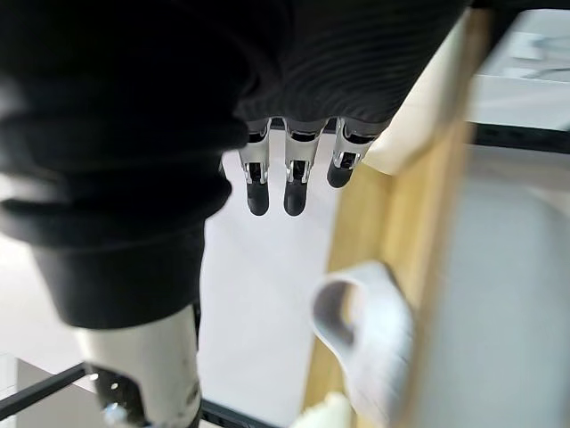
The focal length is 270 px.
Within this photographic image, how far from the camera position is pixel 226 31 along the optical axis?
4.4 cm

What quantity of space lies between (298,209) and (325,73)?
0.401 ft

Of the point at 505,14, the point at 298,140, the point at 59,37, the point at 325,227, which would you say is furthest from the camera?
the point at 325,227

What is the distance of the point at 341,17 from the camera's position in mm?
48

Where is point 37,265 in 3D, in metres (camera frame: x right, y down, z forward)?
(-0.045, 0.008, 0.050)

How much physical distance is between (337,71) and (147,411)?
0.089 metres

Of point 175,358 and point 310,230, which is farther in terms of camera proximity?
point 310,230

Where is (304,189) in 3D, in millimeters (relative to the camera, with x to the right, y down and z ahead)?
(17, -22, 170)

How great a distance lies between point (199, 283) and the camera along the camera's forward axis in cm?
6.7

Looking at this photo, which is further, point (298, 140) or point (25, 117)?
point (298, 140)

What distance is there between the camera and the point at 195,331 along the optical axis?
72mm

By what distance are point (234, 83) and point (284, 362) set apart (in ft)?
1.856

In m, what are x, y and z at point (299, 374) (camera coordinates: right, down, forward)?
(0.043, 0.292, 0.520)

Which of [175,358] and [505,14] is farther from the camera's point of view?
[505,14]

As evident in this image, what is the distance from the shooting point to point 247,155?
13.6cm

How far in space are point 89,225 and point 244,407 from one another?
0.640 m

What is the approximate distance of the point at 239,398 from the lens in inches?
22.16

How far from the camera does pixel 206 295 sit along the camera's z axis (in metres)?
0.579

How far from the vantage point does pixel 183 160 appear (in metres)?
0.050

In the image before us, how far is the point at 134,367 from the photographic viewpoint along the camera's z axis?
0.191ft

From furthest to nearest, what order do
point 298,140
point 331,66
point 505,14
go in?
1. point 505,14
2. point 298,140
3. point 331,66
